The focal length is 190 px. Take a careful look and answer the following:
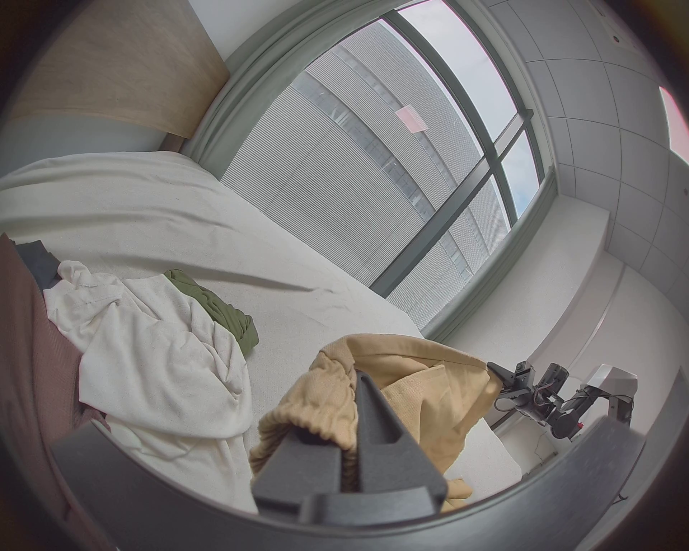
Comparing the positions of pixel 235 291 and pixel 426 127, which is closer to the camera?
pixel 235 291

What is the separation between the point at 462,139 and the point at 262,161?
1528 mm

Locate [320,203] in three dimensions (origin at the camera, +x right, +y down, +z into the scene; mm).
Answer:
(-148, -452, 1121)

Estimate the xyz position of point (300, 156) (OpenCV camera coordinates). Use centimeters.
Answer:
(-25.1, -69.1, 95.5)

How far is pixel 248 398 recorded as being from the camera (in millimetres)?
174

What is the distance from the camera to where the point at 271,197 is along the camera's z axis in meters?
1.00

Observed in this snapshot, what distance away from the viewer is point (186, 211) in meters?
0.38

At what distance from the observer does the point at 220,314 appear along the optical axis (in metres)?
0.22

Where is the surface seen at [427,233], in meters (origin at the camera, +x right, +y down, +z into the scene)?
(0.666, -0.332, 1.385)

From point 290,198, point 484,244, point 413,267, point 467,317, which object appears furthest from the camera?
point 467,317

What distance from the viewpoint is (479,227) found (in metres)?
1.48

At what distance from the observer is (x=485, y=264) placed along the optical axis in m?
1.56

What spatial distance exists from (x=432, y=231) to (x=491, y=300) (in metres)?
1.17

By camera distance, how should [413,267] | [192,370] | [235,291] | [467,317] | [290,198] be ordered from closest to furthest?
[192,370] → [235,291] → [290,198] → [413,267] → [467,317]

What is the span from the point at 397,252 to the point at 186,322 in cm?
147.5

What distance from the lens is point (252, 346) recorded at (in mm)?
248

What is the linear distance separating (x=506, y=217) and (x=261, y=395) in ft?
8.03

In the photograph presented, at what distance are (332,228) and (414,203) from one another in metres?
0.67

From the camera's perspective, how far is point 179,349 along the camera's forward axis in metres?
0.14

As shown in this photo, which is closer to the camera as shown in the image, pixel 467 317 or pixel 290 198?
pixel 290 198

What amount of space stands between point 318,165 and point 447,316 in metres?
1.70

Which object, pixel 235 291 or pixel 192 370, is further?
pixel 235 291

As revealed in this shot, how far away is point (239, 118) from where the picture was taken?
645 mm
